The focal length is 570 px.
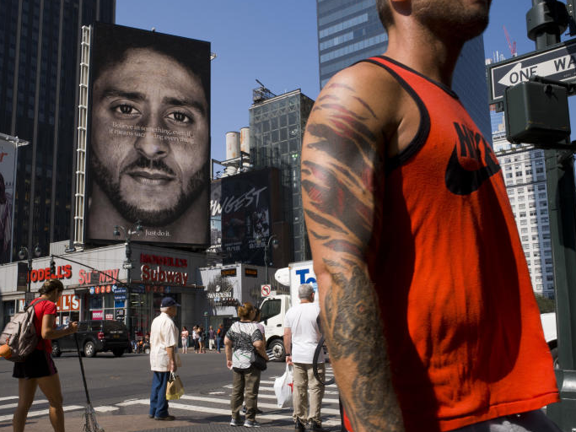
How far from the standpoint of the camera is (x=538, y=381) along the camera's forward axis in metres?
1.38

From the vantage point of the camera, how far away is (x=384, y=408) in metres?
1.13

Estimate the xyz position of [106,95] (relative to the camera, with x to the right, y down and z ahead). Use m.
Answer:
(-15.85, -10.53, 50.23)

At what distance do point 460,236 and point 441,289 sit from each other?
150 millimetres

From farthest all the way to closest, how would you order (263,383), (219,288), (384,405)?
(219,288), (263,383), (384,405)

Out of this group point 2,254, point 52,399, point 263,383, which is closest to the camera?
point 52,399

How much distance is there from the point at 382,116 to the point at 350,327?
0.49m

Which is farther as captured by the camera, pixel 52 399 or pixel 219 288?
pixel 219 288

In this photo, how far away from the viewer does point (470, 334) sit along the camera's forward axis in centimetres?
128

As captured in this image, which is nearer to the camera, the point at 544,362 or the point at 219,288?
the point at 544,362

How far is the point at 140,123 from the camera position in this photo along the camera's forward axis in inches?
1999

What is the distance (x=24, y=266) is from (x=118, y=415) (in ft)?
151

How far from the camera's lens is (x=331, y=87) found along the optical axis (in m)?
1.38

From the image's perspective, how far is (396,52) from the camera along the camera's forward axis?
1.62 m

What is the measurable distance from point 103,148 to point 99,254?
9.40 metres

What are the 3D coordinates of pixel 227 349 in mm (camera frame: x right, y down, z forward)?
(-966, 2138, 9079)

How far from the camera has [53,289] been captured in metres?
6.86

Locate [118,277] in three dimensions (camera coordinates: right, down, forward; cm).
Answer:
(-1311, 474, 4434)

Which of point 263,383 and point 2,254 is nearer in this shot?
point 263,383

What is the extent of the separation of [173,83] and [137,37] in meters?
5.21

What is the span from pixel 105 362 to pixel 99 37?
36430 millimetres

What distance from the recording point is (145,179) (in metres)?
50.8

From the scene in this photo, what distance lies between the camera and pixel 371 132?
4.23 feet
